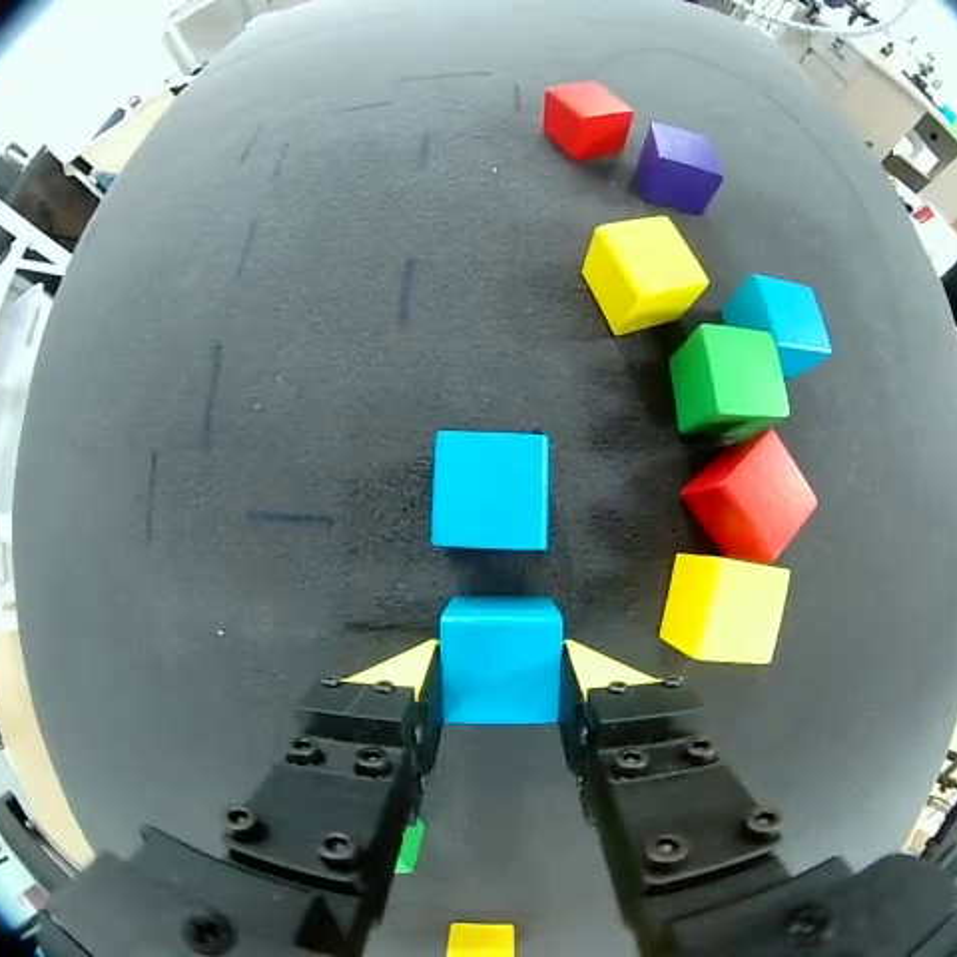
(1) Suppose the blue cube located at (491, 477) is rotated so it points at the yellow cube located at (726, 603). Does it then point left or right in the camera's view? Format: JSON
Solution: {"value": "right"}
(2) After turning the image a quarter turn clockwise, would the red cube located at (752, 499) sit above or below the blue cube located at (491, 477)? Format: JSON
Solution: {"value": "below"}
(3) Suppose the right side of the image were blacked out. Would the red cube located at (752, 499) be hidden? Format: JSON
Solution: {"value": "yes"}
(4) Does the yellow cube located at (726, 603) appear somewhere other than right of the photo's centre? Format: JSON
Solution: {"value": "no"}
